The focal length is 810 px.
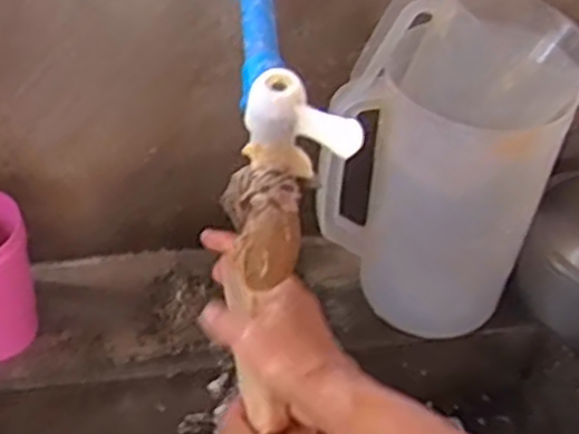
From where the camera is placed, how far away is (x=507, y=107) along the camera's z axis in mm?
577

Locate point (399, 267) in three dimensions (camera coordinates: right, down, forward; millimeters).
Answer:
(97, 44, 719)

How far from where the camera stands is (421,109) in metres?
0.588

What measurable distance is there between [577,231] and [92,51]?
1.414ft

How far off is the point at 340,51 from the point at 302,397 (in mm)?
314

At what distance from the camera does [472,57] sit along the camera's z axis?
576 mm

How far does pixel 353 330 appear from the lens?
0.762 m

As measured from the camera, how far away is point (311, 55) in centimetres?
66.1

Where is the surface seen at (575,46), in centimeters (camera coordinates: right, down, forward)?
(21.9, -13.1, 62.8)

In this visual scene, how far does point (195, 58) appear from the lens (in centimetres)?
66.0

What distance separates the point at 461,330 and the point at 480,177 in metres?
0.197

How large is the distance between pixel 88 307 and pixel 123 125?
0.596 feet

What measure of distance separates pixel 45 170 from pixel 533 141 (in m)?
0.412

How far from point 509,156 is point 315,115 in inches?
9.82

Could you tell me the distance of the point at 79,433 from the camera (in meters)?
0.771

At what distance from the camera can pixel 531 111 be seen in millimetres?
581

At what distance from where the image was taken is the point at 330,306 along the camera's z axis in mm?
770

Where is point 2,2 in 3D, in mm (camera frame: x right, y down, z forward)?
(-212, -158, 589)
